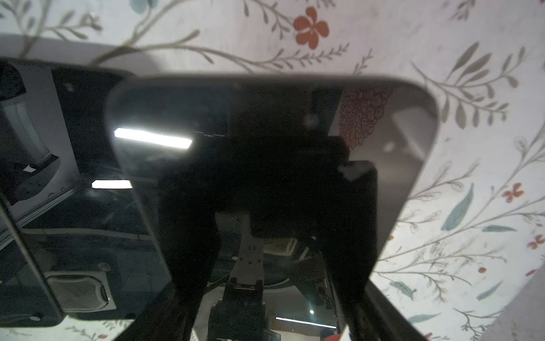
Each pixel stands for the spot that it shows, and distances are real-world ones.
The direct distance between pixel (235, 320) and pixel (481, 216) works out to 0.17 m.
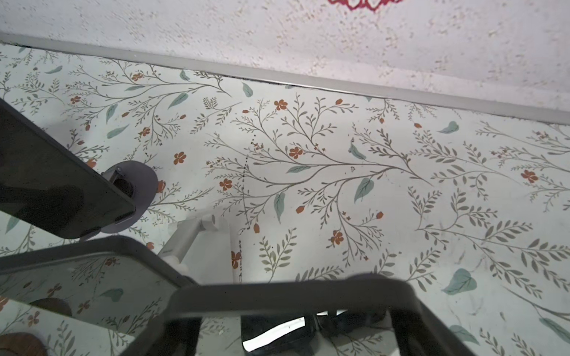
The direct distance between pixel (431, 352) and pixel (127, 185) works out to 0.33 m.
